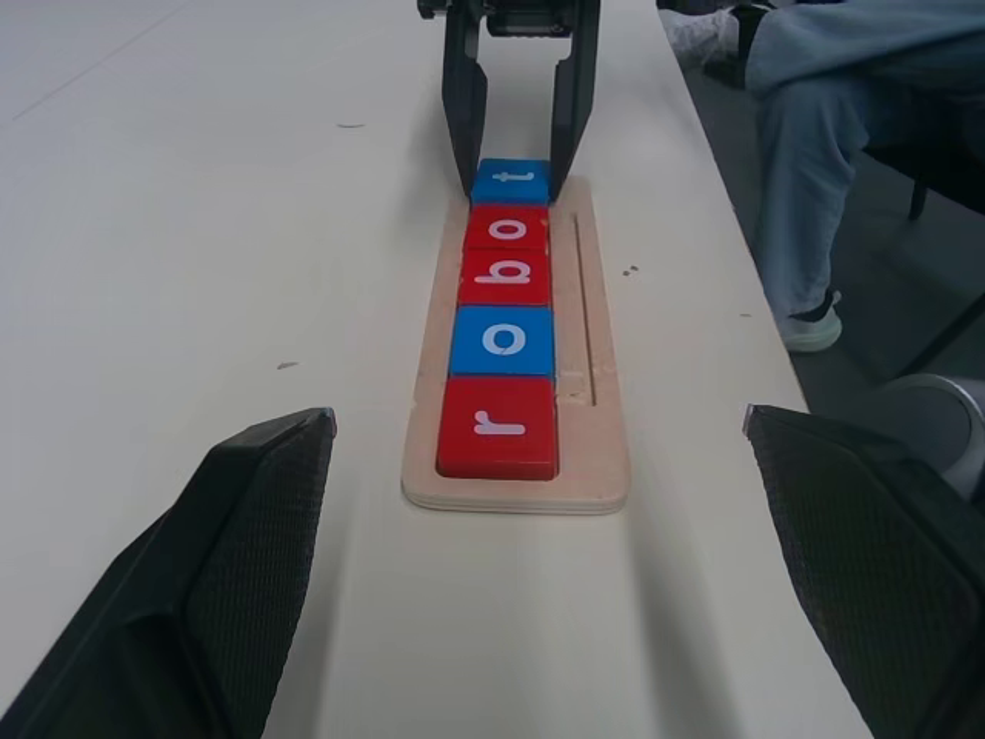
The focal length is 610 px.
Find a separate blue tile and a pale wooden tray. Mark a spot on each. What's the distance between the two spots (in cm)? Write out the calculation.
Separate blue tile: at (508, 339), depth ≈ 19.0 cm
Pale wooden tray: at (593, 481), depth ≈ 16.0 cm
Difference across the image ≈ 4.4 cm
Depth difference = 19.0 - 16.0 = 3.0 cm
Straight-line distance = sqrt(difference across the image^2 + depth difference^2) = sqrt(4.4^2 + 3.0^2) = 5.3 cm
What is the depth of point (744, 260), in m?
0.235
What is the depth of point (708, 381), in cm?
19.1
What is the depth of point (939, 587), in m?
0.061
